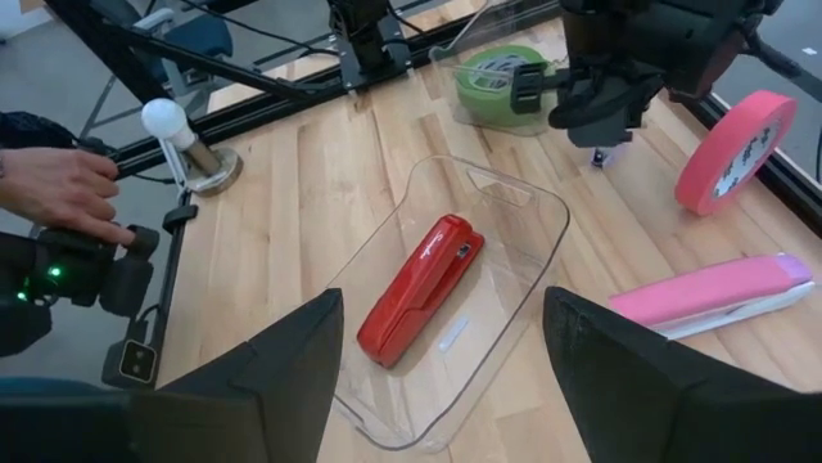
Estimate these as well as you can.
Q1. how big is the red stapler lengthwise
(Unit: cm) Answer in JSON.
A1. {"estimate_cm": 17.0}

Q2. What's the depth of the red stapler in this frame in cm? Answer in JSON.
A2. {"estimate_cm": 41.6}

